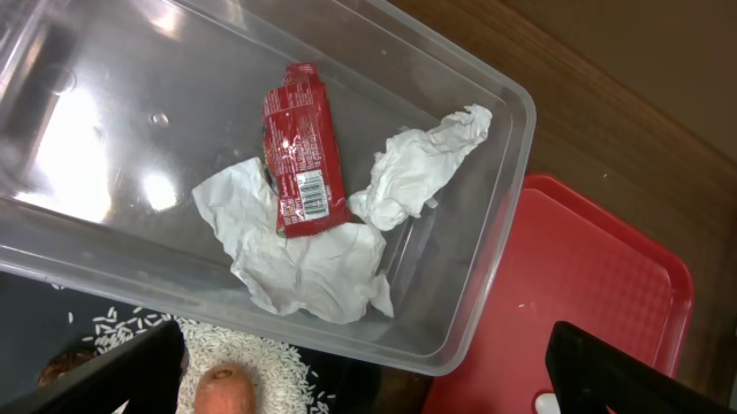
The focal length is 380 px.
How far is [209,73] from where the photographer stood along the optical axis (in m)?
0.262

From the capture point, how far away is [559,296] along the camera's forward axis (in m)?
0.377

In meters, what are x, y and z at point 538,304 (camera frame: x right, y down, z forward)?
(0.167, 0.095, 0.367)

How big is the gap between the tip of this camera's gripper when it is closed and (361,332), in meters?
0.157

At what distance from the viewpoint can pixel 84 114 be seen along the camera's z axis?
23.7 cm

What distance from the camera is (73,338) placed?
0.234m

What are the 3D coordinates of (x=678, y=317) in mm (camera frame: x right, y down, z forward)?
(362, 128, 432)

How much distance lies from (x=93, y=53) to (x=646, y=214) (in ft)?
1.795

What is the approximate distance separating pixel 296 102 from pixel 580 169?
0.311 meters

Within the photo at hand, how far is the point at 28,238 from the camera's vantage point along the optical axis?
0.225 m

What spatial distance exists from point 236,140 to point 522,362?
0.327 m

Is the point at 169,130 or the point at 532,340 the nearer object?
the point at 169,130

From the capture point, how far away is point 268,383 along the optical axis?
0.273 meters

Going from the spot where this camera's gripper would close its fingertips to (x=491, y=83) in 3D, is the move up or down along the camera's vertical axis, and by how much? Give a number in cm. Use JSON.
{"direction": "up", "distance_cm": 11.2}

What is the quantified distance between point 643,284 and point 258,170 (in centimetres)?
43.8

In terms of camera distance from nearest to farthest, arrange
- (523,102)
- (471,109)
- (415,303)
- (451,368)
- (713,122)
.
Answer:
(451,368)
(523,102)
(471,109)
(415,303)
(713,122)

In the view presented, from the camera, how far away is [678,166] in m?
0.452

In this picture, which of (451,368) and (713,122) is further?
(713,122)

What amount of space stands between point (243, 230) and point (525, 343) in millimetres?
287

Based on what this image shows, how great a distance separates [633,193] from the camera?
0.423 m

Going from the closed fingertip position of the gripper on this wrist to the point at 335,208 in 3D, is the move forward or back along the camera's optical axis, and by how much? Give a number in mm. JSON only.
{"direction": "forward", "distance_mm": 162}

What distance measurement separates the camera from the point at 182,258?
0.254m

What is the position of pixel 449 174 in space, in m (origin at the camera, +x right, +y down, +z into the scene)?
(0.060, -0.026, 0.280)

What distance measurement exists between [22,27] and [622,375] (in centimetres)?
33.0

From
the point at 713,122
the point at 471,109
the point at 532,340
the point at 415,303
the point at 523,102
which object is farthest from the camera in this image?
the point at 713,122

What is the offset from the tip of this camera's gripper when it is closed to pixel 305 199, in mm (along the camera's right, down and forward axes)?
(-41, -40, 155)

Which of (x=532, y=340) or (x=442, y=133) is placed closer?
(x=442, y=133)
